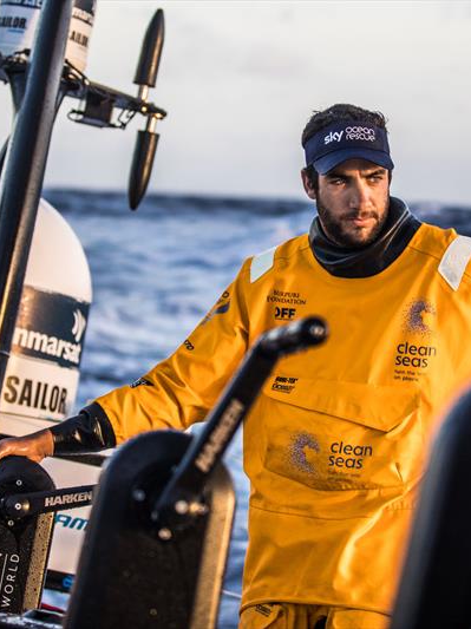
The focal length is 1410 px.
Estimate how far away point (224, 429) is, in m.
2.117
